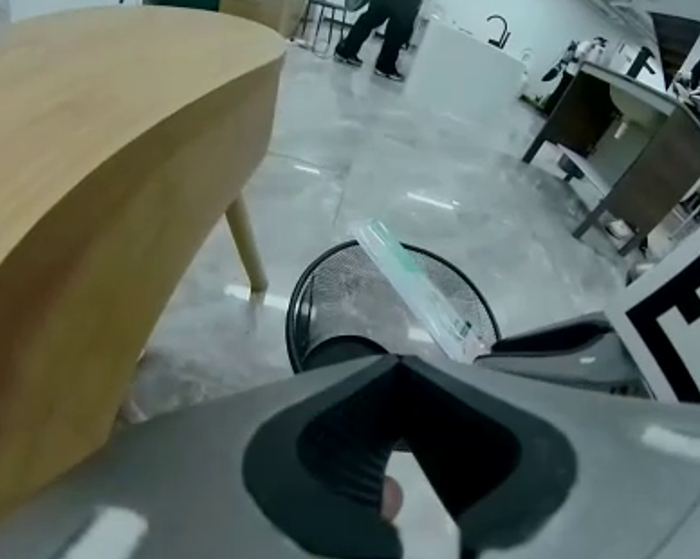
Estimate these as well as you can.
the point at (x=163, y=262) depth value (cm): 15.4
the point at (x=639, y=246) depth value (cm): 119.5
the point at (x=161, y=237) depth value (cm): 14.0
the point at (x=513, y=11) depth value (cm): 270.0
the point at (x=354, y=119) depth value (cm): 113.1
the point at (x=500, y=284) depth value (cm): 71.4
